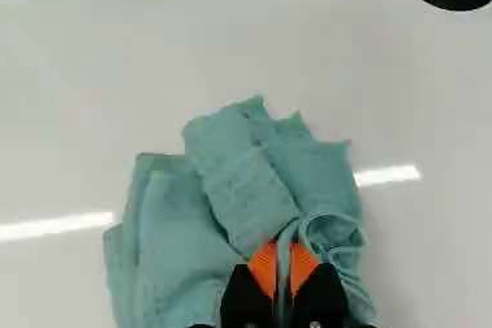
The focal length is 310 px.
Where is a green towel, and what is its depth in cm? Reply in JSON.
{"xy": [251, 181], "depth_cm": 18.6}
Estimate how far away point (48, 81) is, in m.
0.281
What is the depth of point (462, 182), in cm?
23.6
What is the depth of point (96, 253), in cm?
22.2
